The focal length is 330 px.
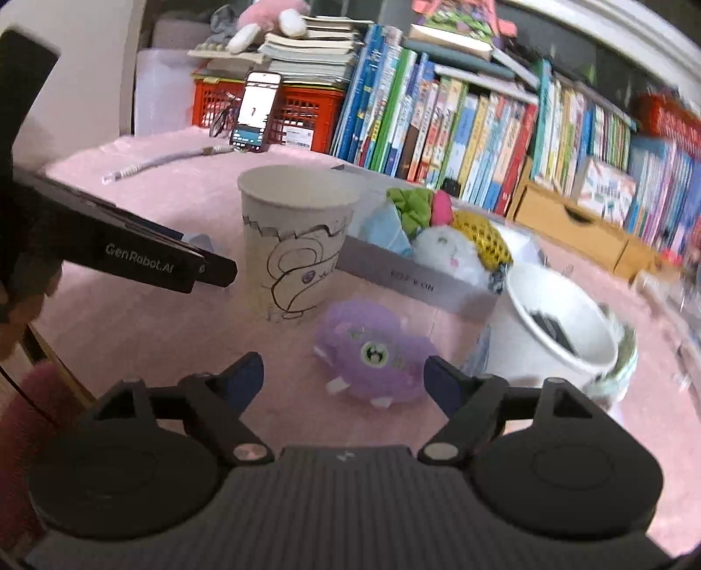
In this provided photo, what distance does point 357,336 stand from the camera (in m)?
0.172

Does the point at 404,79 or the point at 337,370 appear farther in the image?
the point at 404,79

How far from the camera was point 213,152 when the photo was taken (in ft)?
1.670

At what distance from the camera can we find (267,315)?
0.216 meters

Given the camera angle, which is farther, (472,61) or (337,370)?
(472,61)

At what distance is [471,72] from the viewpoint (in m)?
0.486

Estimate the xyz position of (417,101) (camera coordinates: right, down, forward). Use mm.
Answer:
(133, -338, 542)

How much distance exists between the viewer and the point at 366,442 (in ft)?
0.513

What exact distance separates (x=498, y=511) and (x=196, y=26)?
897 millimetres

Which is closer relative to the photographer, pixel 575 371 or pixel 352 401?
pixel 575 371

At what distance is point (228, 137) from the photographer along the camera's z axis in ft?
2.095

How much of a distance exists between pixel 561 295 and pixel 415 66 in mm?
534

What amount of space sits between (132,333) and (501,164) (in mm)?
623

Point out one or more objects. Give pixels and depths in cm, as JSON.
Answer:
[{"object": "purple plush", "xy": [372, 350], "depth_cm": 16.6}]

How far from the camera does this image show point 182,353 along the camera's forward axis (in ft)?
0.577

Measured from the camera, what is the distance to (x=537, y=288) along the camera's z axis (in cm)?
16.4

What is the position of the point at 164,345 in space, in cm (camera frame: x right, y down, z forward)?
(-11.3, 4.0, 17.6)

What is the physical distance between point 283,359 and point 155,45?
0.731 meters
